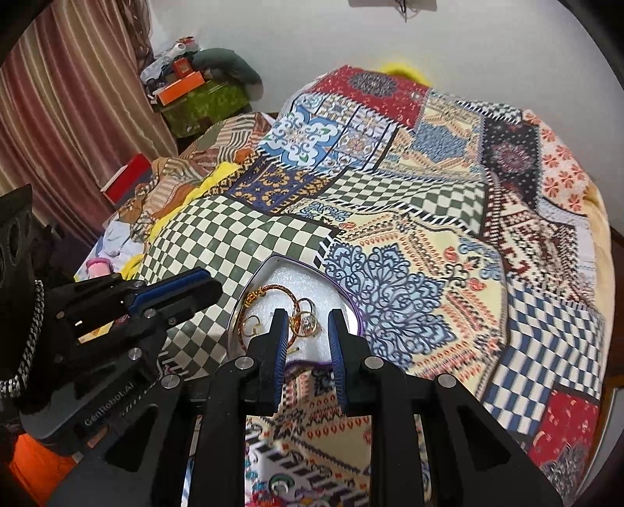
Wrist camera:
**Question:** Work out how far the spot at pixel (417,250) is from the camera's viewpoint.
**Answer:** around 204 mm

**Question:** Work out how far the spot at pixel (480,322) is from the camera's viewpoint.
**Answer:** around 136 mm

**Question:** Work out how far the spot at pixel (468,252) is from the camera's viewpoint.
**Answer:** around 182 mm

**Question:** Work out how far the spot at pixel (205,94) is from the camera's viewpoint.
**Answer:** around 1109 mm

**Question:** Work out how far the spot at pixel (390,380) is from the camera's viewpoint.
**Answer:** around 67 mm

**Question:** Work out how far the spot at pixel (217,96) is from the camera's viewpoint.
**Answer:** around 1174 mm

